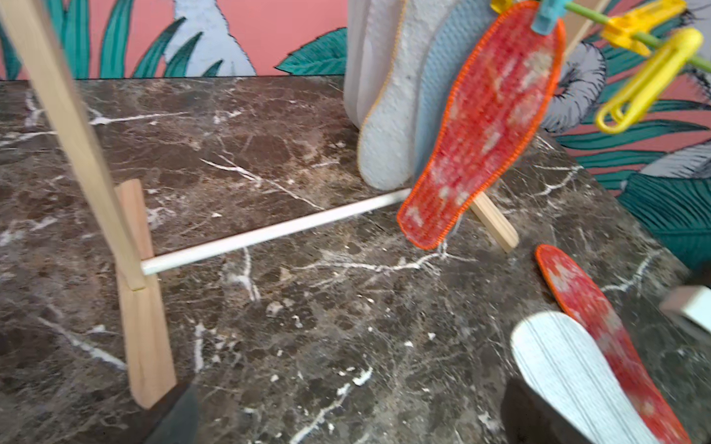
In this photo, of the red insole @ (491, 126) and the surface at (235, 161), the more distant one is the surface at (235, 161).
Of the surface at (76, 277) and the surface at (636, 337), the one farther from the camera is the surface at (636, 337).
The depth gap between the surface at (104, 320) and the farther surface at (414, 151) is 78 millimetres.
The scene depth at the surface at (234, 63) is 543 millimetres.
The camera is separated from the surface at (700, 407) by 385 millimetres.
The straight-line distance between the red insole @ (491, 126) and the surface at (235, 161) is 303 millimetres.
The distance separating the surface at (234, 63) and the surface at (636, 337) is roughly 680 millimetres.
